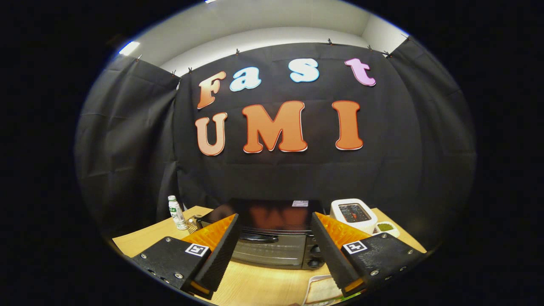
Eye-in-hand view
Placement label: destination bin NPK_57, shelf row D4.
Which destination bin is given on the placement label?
NPK_57
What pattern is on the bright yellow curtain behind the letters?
The curtain is black, not yellow.
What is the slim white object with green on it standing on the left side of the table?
A bottle.
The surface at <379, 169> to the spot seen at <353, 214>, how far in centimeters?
Best guess: 46.3 cm.
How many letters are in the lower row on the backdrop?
There are three letters in the lower row.
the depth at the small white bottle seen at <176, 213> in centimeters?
The small white bottle seen at <176, 213> sits about 40.4 cm away.
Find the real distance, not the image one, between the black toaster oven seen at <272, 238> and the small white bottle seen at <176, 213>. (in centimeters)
Roughly 43.3 cm.
